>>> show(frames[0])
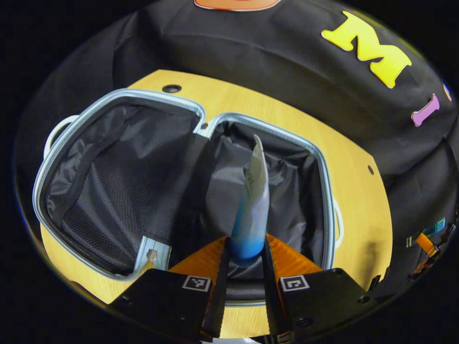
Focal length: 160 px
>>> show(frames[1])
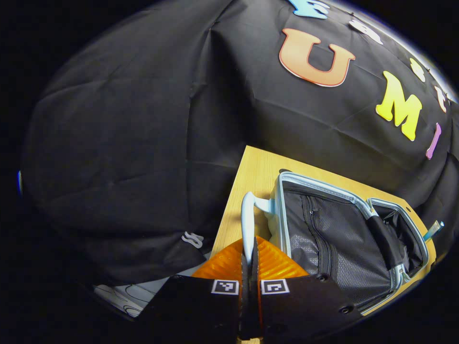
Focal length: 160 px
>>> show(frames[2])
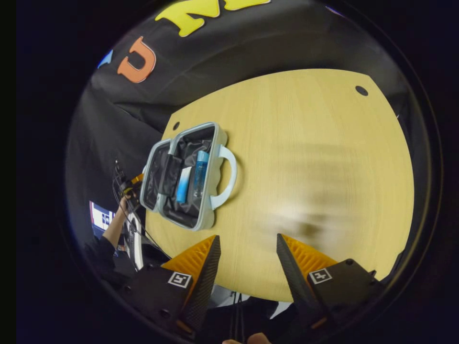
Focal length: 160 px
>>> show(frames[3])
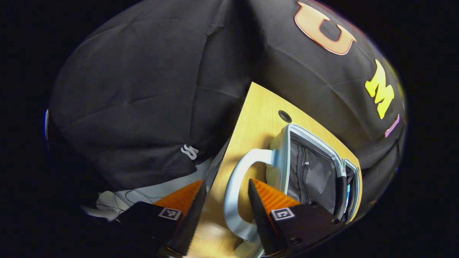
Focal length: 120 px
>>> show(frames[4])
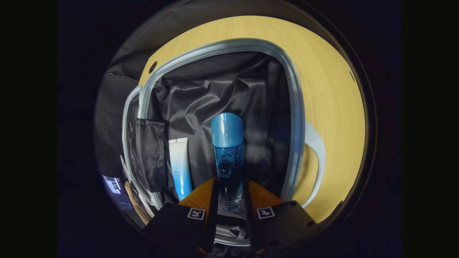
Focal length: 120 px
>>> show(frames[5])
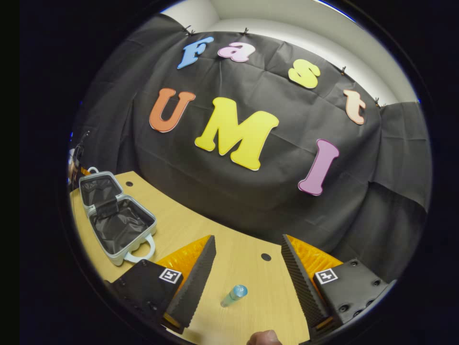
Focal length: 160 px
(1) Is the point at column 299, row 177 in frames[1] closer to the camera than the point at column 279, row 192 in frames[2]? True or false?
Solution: True.
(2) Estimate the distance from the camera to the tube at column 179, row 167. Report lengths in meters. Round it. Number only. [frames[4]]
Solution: 0.18
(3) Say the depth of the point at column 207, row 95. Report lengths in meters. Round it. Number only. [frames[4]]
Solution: 0.16
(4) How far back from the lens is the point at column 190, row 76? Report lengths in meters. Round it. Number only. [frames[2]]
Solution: 0.50
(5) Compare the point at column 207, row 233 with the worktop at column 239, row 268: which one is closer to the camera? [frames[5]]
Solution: worktop at column 239, row 268
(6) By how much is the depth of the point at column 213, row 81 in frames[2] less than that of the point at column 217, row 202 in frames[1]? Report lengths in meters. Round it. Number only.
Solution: 0.18
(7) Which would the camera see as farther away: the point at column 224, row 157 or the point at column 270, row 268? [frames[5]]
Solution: point at column 224, row 157
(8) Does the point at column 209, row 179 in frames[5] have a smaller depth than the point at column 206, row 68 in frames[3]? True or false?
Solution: False.
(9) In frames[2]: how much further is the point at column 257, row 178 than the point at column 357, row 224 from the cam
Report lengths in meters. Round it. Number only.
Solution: 0.16
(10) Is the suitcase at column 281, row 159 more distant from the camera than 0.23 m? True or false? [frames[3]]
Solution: False.
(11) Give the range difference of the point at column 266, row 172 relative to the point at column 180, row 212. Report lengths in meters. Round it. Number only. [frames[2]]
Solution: -0.10
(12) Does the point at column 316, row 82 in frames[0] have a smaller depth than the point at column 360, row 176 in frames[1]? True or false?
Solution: True.
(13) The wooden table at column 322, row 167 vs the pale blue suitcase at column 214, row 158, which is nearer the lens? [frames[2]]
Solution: wooden table
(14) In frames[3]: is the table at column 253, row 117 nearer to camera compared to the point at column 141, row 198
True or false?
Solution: True.
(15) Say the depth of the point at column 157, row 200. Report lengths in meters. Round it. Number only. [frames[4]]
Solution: 0.16
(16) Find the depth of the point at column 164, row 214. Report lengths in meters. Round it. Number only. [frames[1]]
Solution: 0.58
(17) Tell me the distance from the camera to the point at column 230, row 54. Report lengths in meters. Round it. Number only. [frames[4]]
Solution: 0.10
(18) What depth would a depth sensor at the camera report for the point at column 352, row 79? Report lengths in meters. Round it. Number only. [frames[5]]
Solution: 0.54
